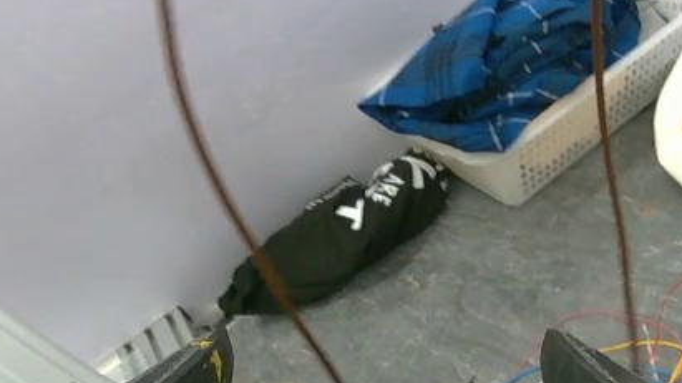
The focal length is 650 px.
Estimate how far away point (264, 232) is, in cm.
82.4
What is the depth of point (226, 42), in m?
0.69
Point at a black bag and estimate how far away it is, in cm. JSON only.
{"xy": [355, 223], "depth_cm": 70.0}
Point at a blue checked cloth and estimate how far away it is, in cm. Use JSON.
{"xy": [510, 53], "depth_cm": 60.9}
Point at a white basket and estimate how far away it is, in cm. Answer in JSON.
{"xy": [561, 133], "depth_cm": 65.9}
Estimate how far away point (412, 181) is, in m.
0.71
